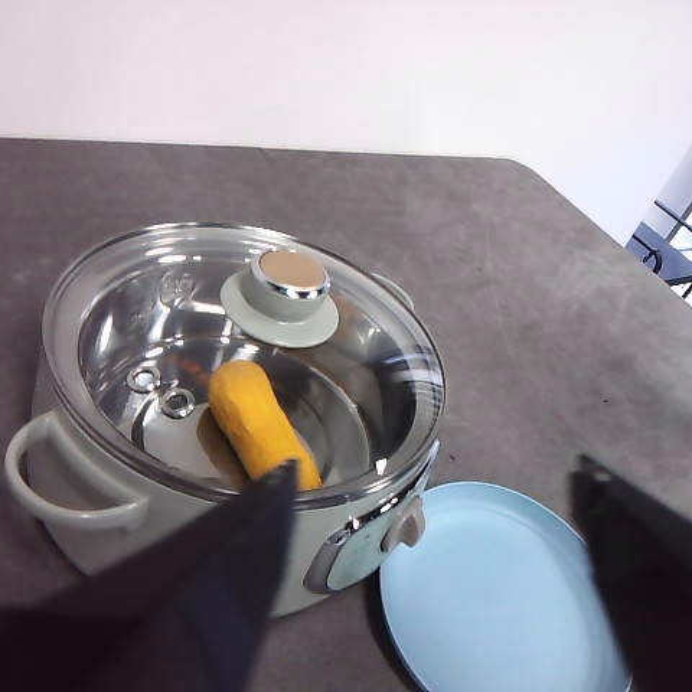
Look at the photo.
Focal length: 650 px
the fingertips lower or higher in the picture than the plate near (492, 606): higher
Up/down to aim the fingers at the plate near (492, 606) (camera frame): down
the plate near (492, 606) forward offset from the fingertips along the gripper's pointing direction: 0.268 meters
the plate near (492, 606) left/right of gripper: right
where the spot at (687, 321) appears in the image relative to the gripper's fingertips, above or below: above
